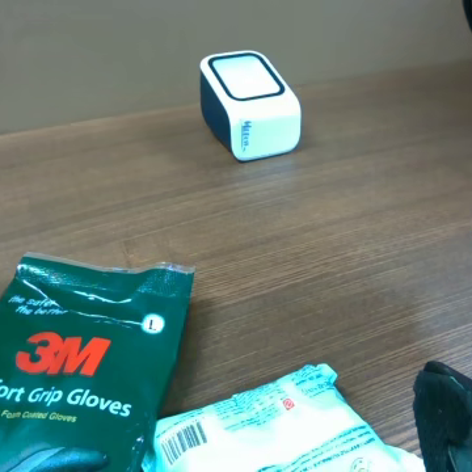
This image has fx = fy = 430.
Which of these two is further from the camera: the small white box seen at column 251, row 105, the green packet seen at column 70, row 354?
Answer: The small white box lies farther out.
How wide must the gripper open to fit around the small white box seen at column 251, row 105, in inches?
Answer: About 4.4in across.
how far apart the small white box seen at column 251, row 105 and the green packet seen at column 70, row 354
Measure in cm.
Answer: About 32.3cm apart.
